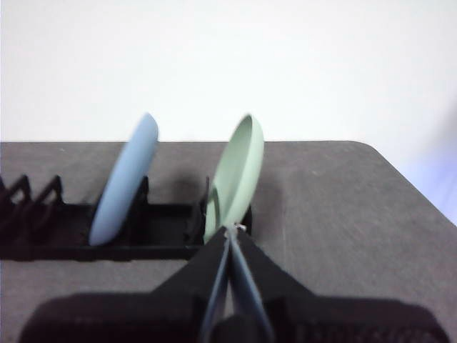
Question: What is the distance between the camera and the blue plate at (128,179)? Give it in centimeters.
Answer: 37.6

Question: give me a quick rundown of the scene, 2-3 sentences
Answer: A black rack sits on a dark grey tabletop with a light blue dish and a pale green dish standing upright in it. The right side of the table is clear and the background is plain white. Dark gripper parts are in the foreground, with the tips near the bottom of the green dish.

Question: What's the real length of the blue plate at (128,179), longest dimension? Give it in centimeters.
Answer: 18.0

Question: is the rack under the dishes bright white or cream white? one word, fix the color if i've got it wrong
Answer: Black

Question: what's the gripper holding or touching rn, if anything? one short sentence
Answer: The fingertips overlap the lower edge of the green dish in view, but I can't tell if they're actually touching or gripping it.

